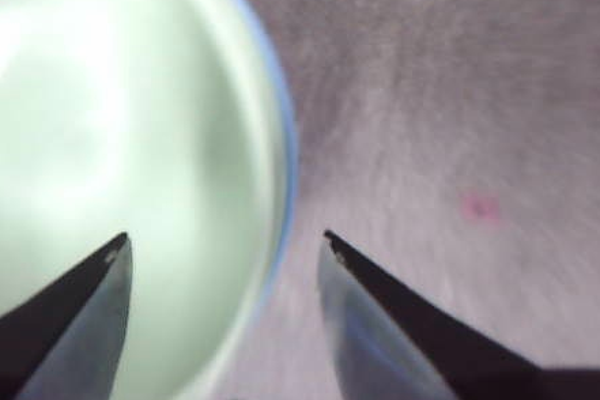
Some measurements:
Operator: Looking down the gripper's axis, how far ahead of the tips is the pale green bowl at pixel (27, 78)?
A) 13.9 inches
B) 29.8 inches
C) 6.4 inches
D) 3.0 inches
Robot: D
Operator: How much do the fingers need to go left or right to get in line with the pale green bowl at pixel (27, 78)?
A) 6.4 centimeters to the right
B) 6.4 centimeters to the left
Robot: B
